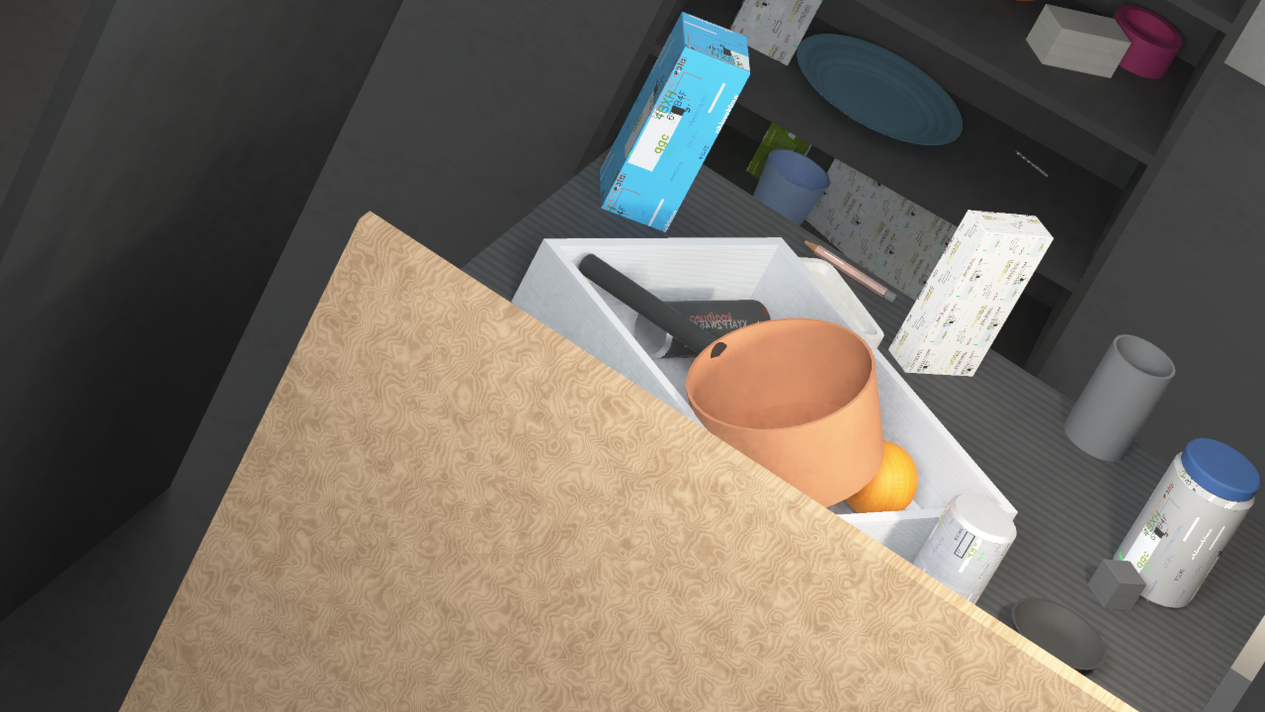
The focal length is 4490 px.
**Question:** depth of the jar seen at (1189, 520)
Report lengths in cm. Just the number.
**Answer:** 416

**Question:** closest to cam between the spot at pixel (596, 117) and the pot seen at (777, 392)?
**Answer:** pot seen at (777, 392)

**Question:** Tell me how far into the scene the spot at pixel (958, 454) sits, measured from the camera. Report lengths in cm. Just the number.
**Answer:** 413

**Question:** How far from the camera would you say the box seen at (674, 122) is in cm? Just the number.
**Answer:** 432

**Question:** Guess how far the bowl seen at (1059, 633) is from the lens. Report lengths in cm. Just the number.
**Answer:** 409

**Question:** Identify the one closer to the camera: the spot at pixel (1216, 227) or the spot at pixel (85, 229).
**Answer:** spot at pixel (85, 229)

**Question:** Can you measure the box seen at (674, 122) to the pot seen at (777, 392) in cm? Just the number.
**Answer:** 35

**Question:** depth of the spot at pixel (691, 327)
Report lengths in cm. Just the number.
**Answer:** 406

